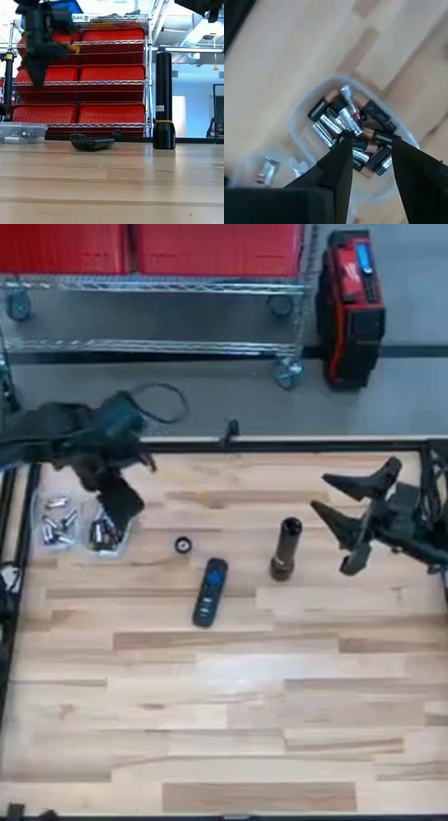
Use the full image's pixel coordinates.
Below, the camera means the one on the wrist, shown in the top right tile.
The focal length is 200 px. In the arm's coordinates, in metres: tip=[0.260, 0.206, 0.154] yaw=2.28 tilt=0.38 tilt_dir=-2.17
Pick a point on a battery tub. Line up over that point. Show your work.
Battery tub: pixel (341, 127)
Spot straight below the gripper: (376, 131)
Gap right in the image ≈ -0.044 m
Gap up in the image ≈ 0.004 m
Image right, in the arm's axes = (cos(yaw), sin(yaw)) = (cos(2.28), sin(2.28)) = (-0.651, 0.759)
Image up, in the arm's axes = (-sin(yaw), cos(yaw)) = (-0.759, -0.651)
Move = gap right × image right + gap up × image up = -0.044 × (-0.651, 0.759) + 0.004 × (-0.759, -0.651) = (0.026, -0.036) m
Target = tip + move = (0.260, 0.206) + (0.026, -0.036) = (0.286, 0.170) m
Length of the move = √(0.026² + (-0.036)²) = 0.044 m
Lined up before moving (within 0.02 m)? 0.044 ≥ 0.02, so no
